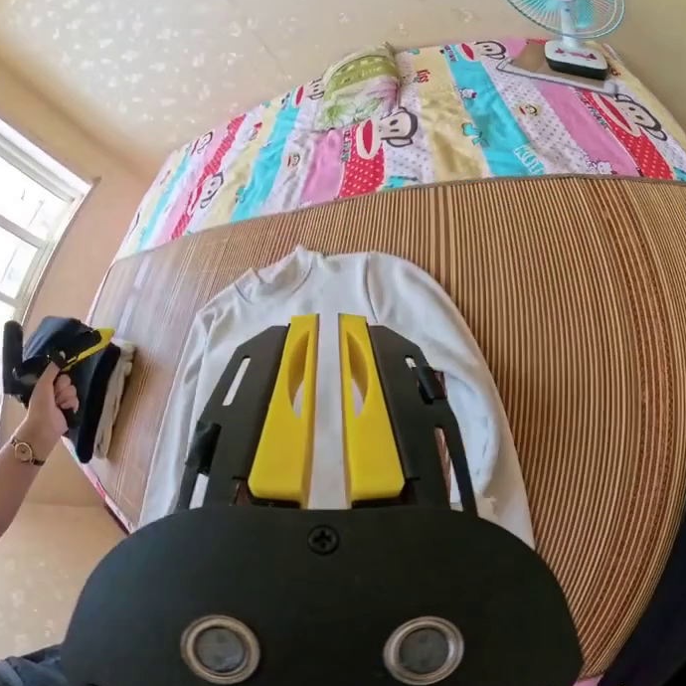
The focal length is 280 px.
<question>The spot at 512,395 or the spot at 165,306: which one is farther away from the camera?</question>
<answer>Farther: the spot at 165,306</answer>
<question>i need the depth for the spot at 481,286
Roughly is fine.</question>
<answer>About 14 inches from the camera.</answer>
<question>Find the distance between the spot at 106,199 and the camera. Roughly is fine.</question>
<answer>Somewhere near 48 inches.</answer>
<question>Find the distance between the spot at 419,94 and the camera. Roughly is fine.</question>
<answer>I'd estimate 21 inches.</answer>
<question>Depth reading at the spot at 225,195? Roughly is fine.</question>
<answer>I'd estimate 29 inches.</answer>
